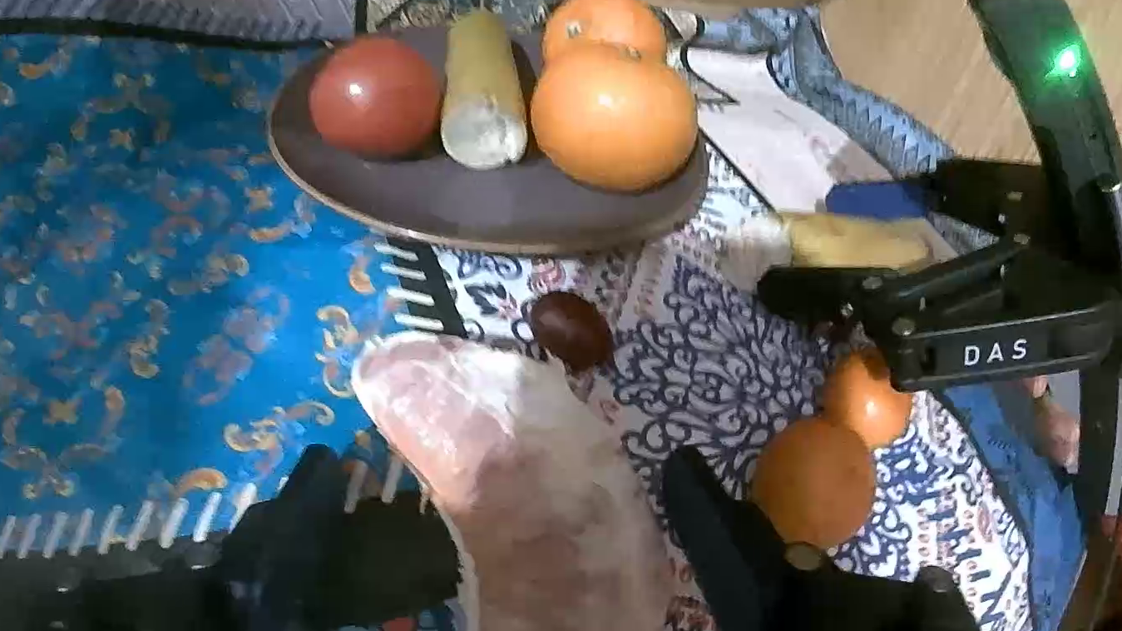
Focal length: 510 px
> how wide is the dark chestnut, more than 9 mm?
yes
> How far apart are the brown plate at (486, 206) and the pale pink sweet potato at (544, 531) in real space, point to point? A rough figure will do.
119 mm
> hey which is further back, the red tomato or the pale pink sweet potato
the red tomato
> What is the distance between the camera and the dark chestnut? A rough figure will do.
149 mm
